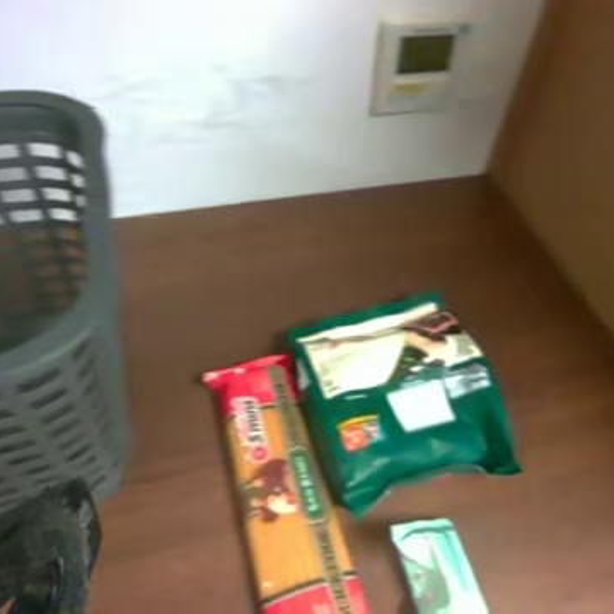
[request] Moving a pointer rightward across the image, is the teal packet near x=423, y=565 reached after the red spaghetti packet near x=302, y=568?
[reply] Yes.
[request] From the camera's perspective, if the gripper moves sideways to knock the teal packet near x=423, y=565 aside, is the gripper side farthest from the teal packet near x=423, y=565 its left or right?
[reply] Left.
